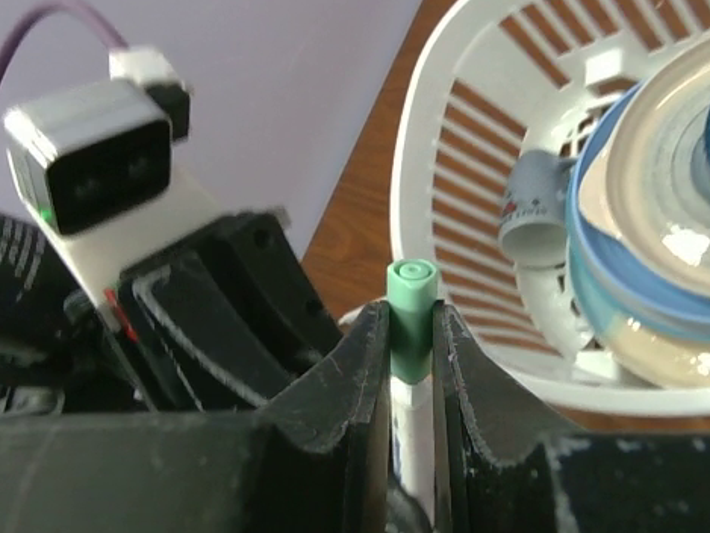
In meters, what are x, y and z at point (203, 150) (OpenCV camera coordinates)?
(-0.191, -0.148, 0.776)

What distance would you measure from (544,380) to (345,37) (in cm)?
64.7

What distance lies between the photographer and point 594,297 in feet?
1.339

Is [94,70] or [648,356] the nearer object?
[648,356]

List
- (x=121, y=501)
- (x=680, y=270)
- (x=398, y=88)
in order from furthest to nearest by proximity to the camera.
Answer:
(x=398, y=88) → (x=680, y=270) → (x=121, y=501)

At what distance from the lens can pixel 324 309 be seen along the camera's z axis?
8.82 inches

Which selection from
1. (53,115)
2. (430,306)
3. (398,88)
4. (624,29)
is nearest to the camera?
(430,306)

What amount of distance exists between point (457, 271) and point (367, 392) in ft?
1.232

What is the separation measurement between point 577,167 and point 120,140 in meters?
0.325

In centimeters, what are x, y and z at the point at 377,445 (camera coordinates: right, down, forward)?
(0.4, 2.9, 9.7)

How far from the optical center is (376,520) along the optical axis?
0.095 m

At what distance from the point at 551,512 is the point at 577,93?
0.552 m

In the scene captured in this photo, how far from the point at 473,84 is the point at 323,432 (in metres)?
0.478

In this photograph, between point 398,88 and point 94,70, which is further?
point 398,88

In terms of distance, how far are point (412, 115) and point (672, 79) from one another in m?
0.196

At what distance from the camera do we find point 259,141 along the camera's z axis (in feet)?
2.648

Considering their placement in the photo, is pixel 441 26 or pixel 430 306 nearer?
pixel 430 306

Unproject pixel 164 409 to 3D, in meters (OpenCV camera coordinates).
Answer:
(-0.068, 0.051, 0.224)

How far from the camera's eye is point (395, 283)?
14.1 centimetres

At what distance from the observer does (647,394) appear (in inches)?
10.43

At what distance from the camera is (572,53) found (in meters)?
0.487

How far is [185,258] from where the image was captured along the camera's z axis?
8.13 inches

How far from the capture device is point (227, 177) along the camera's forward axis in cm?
80.3
